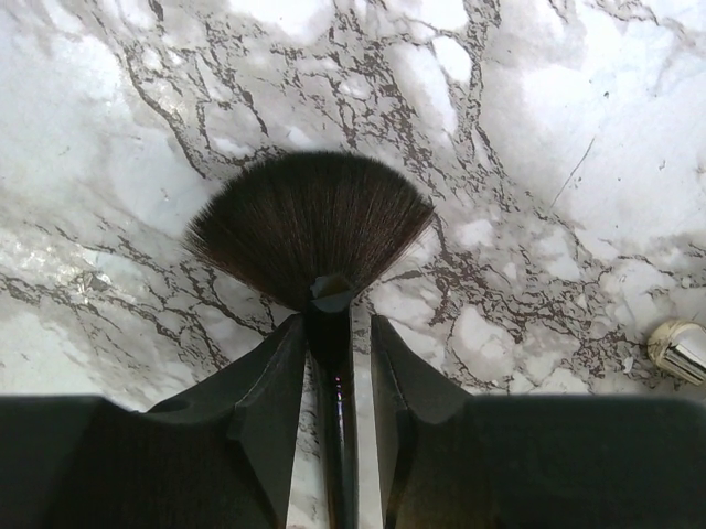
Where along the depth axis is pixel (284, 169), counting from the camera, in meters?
Roughly 0.137 m.
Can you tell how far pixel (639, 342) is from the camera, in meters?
Depth: 0.205 m.
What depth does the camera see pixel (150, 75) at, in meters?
It's 0.121 m away.
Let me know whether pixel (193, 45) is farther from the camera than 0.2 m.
no
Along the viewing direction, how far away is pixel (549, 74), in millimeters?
It's about 156 mm away.
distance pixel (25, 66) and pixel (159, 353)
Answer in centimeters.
Estimated: 8.9 cm.
